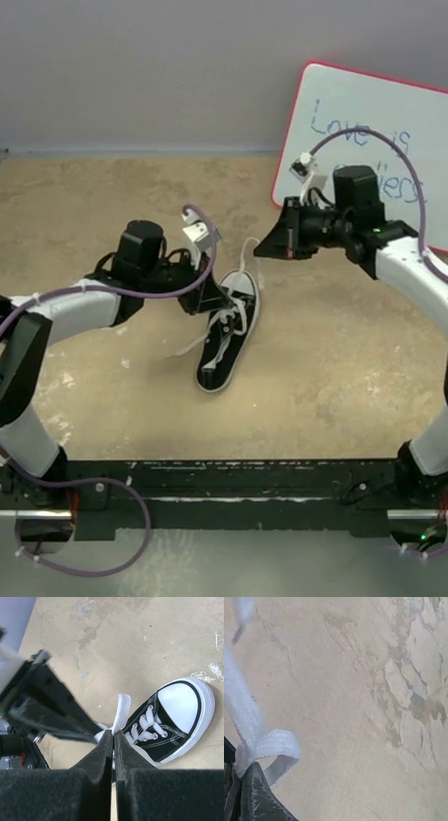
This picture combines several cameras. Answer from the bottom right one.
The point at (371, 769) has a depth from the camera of 31.7 centimetres.
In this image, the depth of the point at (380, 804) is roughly 31.4 centimetres.
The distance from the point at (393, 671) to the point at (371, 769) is 9.5 centimetres.
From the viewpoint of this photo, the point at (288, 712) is 28.0 centimetres away.
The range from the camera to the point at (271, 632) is 28.9 centimetres.
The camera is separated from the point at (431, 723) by 37.8 centimetres.
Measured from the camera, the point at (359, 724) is 32.1 centimetres away.
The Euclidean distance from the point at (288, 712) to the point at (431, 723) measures 15.4 centimetres.
